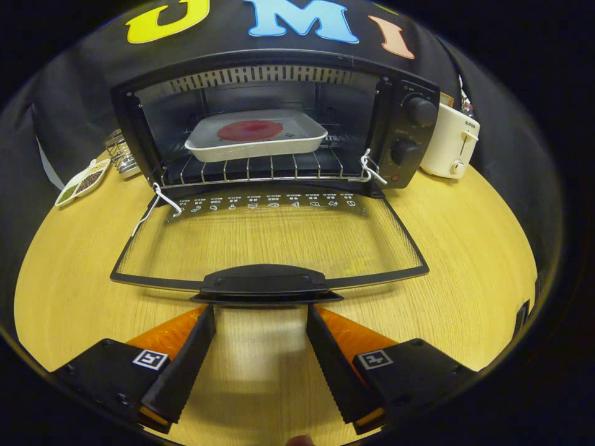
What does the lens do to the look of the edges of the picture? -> The wide fisheye lens makes the scene look curved, with dark, rounded edges.
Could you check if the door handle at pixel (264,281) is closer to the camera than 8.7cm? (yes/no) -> no
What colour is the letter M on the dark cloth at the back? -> Light blue
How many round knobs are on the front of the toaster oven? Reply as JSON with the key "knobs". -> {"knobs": 2}
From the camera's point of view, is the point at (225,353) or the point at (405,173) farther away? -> the point at (405,173)
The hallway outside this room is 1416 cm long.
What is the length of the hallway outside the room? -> The hallway outside the room is 1416 cm long.
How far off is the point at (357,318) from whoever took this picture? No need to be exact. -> 15cm
